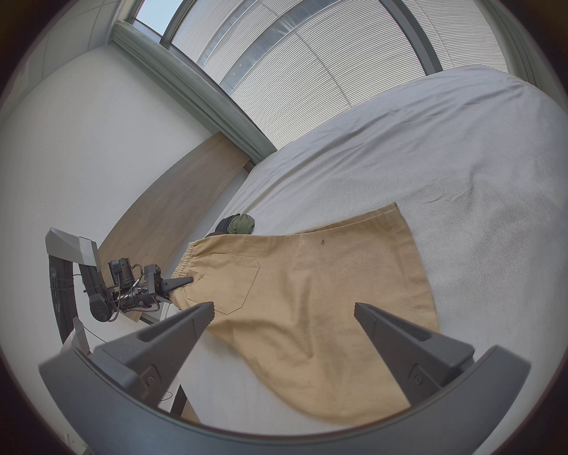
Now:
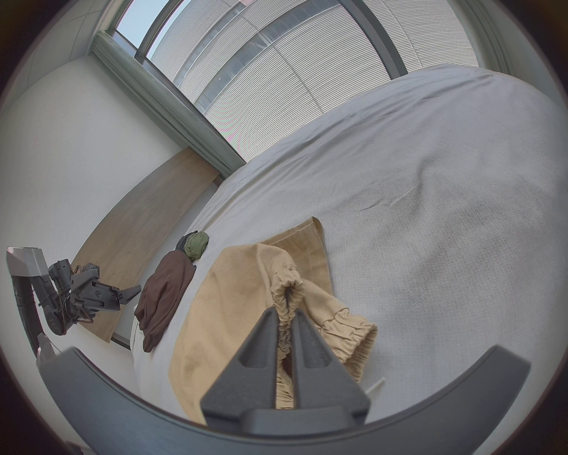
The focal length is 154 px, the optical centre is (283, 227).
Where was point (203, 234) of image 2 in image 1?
[248, 217]
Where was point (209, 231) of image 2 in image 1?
[252, 214]
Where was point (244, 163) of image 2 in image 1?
[275, 150]
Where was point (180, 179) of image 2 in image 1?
[212, 164]
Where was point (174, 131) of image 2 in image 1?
[205, 116]
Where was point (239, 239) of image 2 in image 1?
[298, 222]
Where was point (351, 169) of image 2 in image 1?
[411, 166]
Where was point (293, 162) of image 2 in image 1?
[343, 152]
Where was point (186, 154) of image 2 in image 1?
[217, 139]
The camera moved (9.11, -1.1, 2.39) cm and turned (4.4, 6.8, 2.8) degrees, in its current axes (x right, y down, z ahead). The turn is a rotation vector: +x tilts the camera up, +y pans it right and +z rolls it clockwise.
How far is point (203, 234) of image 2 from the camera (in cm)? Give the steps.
In image 1: (248, 217)
Lens distortion: too large to triangulate
Depth ~ 50.3 cm
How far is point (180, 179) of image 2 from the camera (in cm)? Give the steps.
In image 1: (212, 164)
Lens distortion: too large to triangulate
Depth ~ 103.3 cm
